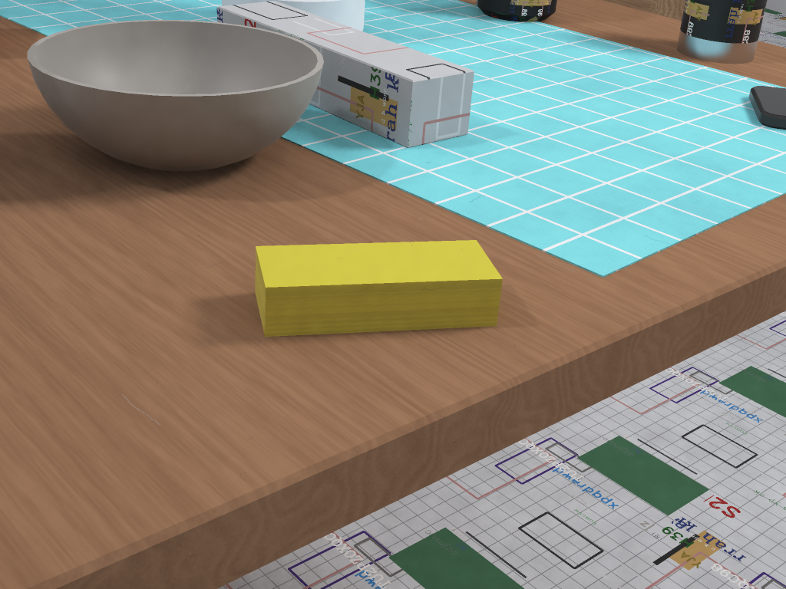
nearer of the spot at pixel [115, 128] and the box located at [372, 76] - The spot at pixel [115, 128]
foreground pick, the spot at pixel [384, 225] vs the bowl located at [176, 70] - The spot at pixel [384, 225]
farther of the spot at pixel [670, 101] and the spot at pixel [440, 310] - The spot at pixel [670, 101]
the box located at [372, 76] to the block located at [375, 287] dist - 222 mm
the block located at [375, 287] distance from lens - 371 mm
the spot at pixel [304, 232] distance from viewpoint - 453 mm
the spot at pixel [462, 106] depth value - 570 mm
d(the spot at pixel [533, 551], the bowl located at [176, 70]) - 839 mm
